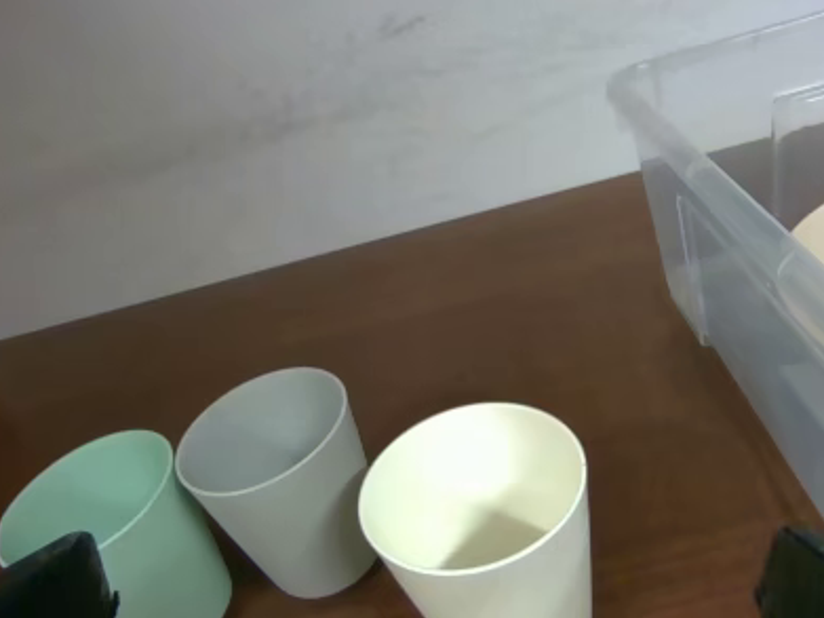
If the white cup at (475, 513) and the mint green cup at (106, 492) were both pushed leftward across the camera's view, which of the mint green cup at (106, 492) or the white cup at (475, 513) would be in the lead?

the mint green cup

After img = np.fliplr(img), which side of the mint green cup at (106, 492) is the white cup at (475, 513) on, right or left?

left

